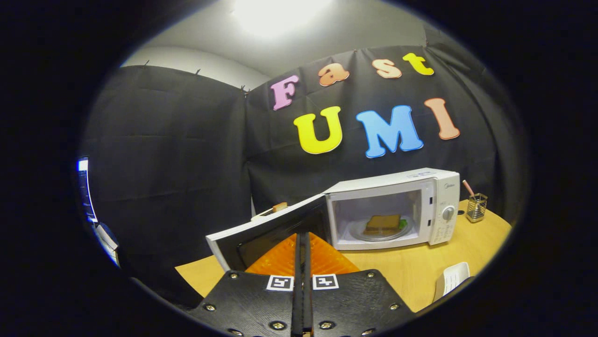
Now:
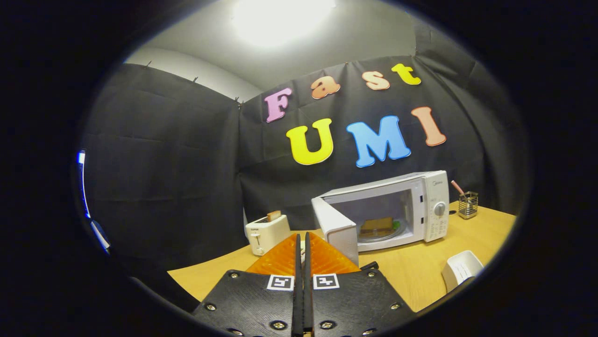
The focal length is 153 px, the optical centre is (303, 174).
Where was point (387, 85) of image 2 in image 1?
[398, 74]
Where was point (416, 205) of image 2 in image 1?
[425, 206]
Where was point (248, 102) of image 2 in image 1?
[254, 90]
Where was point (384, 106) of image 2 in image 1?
[395, 96]
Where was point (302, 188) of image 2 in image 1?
[310, 178]
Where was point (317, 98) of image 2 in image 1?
[325, 86]
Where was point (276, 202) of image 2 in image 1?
[284, 192]
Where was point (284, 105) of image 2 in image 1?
[291, 92]
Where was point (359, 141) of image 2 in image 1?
[370, 130]
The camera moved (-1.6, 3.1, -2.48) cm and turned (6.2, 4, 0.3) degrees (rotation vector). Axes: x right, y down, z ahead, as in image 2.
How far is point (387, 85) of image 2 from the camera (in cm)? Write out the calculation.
Same point in image 1: (398, 74)
Lens distortion: too large to triangulate
Depth ≈ 76.3 cm
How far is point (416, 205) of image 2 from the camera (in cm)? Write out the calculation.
Same point in image 1: (425, 206)
Lens distortion: too large to triangulate
Depth ≈ 34.5 cm
